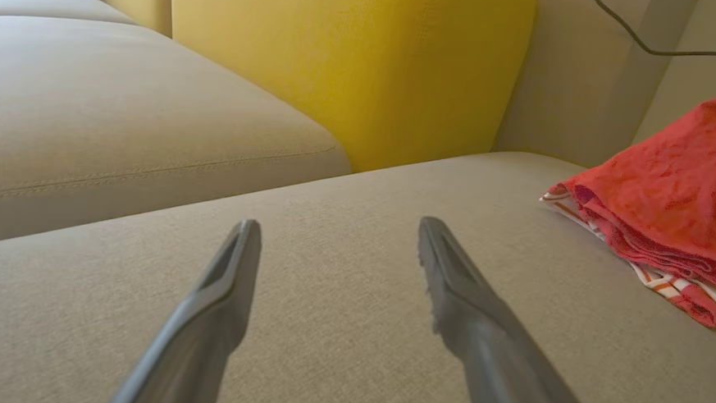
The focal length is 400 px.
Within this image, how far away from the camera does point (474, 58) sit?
654 millimetres

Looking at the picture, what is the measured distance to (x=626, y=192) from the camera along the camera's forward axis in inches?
13.15

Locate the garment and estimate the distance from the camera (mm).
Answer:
(713, 188), 326 mm

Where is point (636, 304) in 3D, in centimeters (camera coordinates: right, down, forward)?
(19.2, 7.1, 28.2)

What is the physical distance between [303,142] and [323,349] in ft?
1.424

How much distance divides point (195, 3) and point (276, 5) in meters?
0.491

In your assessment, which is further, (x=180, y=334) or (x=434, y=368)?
(x=434, y=368)

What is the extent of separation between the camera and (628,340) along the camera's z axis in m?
0.245

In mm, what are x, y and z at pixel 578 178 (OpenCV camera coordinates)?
(197, -21, 365)

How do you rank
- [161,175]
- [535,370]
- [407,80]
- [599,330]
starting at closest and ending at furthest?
[535,370] < [599,330] < [161,175] < [407,80]

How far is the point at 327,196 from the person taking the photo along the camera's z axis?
363mm

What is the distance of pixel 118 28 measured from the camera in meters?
1.089

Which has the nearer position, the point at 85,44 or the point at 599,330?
the point at 599,330

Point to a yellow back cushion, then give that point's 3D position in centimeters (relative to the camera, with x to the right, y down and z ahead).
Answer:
(344, 31), at (-2.3, -28.5, 66.6)

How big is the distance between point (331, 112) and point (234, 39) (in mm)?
440

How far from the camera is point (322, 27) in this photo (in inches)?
27.85

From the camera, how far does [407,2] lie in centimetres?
57.9

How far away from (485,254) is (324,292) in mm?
133

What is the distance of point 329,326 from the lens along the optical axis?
20.9 cm
